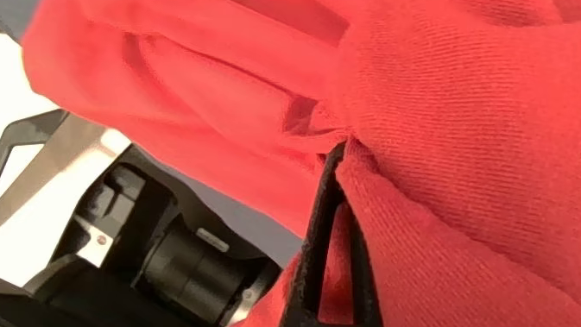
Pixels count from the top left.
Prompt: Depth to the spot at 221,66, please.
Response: 21.8 cm

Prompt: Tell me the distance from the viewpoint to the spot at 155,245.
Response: 75.8 cm

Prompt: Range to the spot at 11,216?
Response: 74.8 cm

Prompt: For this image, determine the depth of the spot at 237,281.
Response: 72.4 cm

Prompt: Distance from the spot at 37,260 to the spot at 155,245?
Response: 15.9 cm

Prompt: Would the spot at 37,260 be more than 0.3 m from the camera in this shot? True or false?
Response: true

